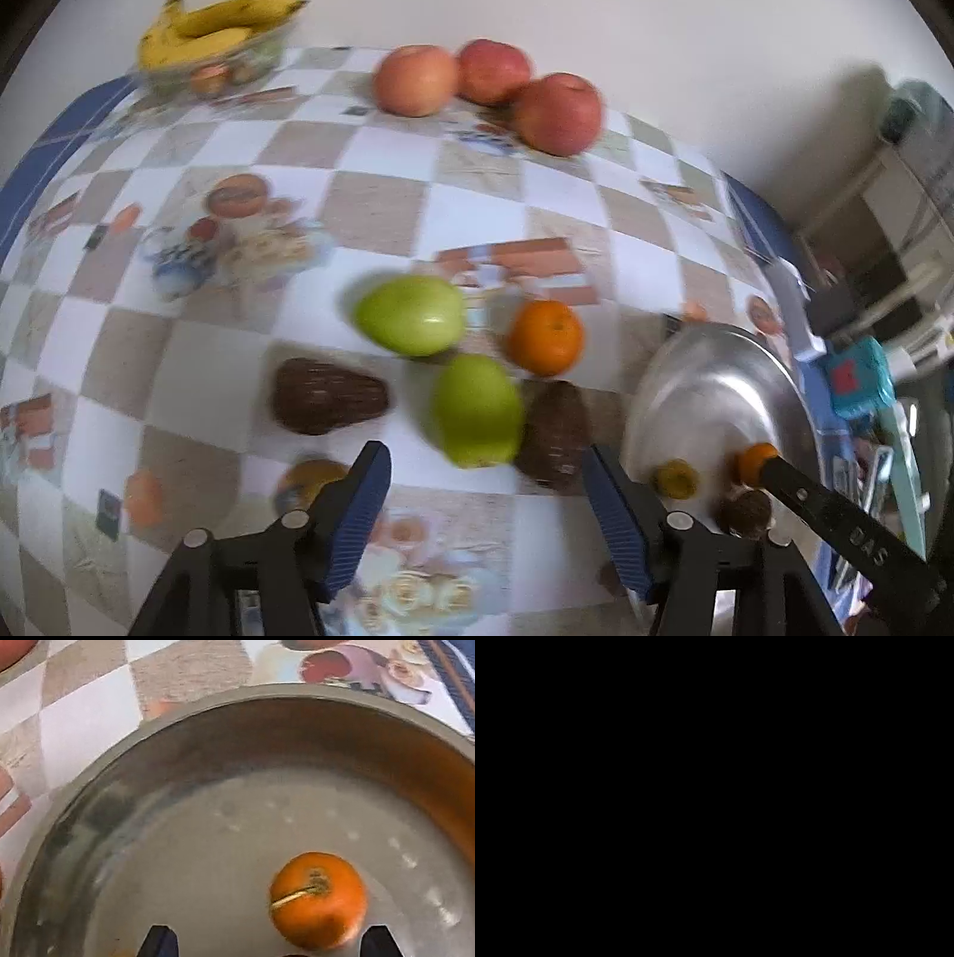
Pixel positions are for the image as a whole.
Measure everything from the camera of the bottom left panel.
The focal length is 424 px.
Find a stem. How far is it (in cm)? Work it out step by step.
Pixel: (293, 898)
Edge pixels: (270, 906), (313, 887)
Size in the image = √((313 - 270)² + (906 - 887)²) = 47 px
Actual size ≈ 1.6 cm
Depth = focal length × actual size / size in the image = 424 × 1.6 / 47 = 14.4 cm
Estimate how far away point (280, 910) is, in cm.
14.4
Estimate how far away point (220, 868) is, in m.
0.185
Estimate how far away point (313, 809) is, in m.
0.185
